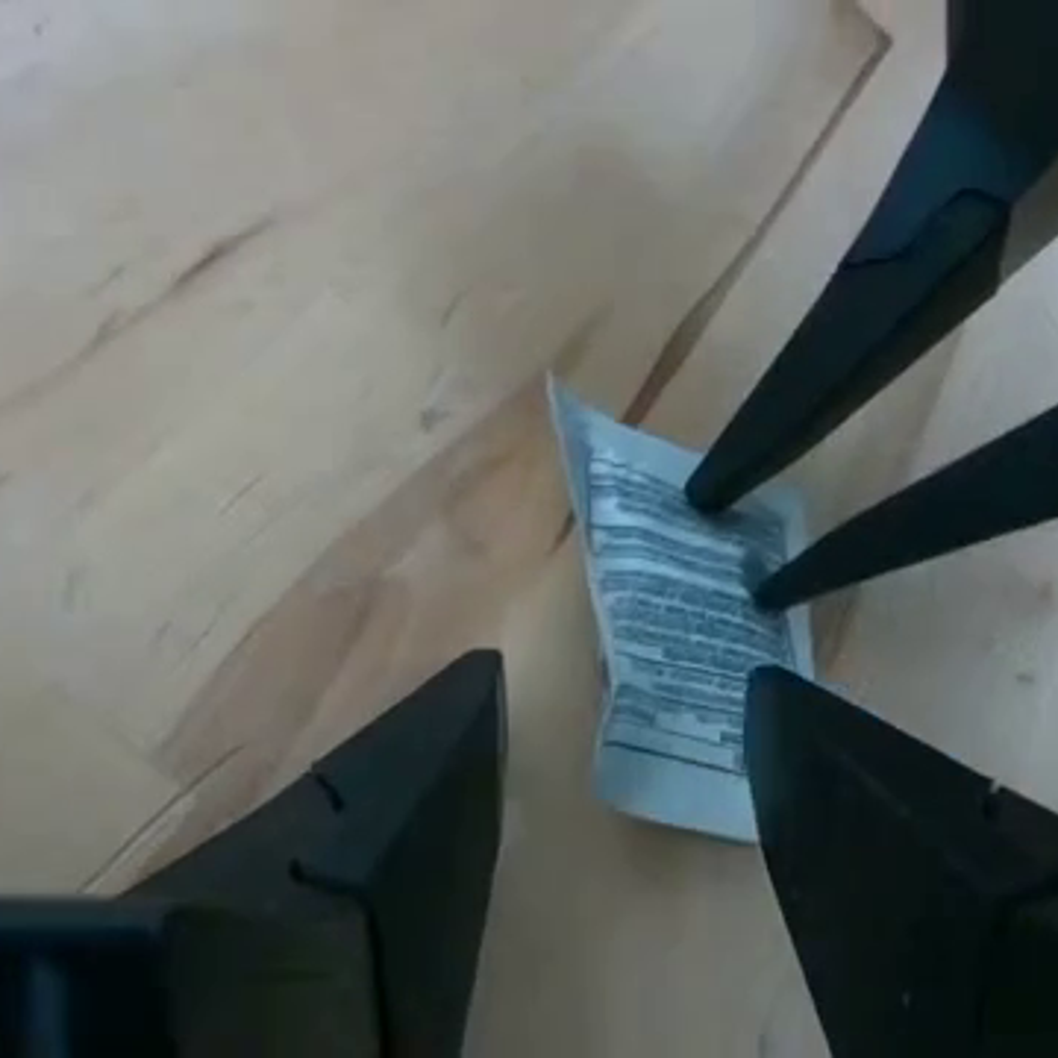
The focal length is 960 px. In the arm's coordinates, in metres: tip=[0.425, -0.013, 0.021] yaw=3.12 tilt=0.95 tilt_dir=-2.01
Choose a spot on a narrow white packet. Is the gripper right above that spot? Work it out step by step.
Narrow white packet: at (674, 559)
Where the gripper would land: (584, 719)
Gap right in the image ~ 0.013 m
Gap up in the image ~ 0.024 m
Image right, in the arm's axes = (cos(yaw), sin(yaw)) = (cos(3.12), sin(3.12)) = (-1.000, 0.022)
Image up, in the arm's axes = (-sin(yaw), cos(yaw)) = (-0.022, -1.000)
Move = gap right * image right + gap up * image up = 0.013 * (-1.000, 0.022) + 0.024 * (-0.022, -1.000) = (-0.014, -0.024) m
Target = tip + move = (0.425, -0.013) + (-0.014, -0.024) = (0.411, -0.037) m
Distance to move = sqrt((-0.014)**2 + (-0.024)**2) = 0.028 m
Lined up (within 0.02 m)? 0.028 >= 0.02, so no
